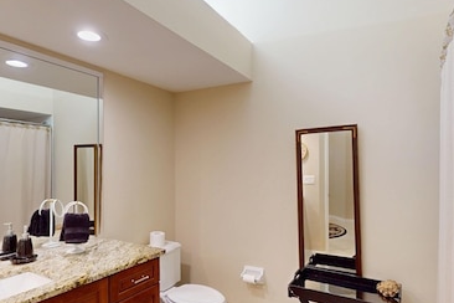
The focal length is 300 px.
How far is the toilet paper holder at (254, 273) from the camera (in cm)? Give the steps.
Endpoints: (240, 274), (264, 274)
Physical size ≈ 20.4 cm
Apparent size = 264 − 240 = 24 px
Depth = focal length × physical size ÷ apparent size = 300 × 20.4 ÷ 24 = 255.0 cm
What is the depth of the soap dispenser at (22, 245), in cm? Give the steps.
Endpoints: (27, 227), (15, 264)
Physical size ≈ 22.5 cm
Apparent size = √((27 − 15)² + (264 − 227)²) = 39 px
Depth = focal length × physical size ÷ apparent size = 300 × 22.5 ÷ 39 = 173.1 cm
